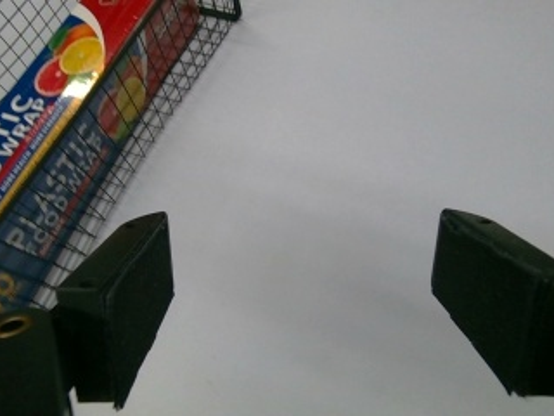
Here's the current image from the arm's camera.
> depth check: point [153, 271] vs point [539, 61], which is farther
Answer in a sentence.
The farther one is point [539, 61].
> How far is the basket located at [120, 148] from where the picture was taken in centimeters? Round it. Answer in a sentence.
I'd say 26cm.
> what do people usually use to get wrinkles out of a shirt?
an iron or a steamer
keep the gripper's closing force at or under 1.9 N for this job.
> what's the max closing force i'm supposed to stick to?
the closing force should stay at or under 1.9 N.
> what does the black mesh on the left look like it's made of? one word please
metal
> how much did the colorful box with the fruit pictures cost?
can't tell from the photo
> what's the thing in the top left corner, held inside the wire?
a box of plastic food wrap
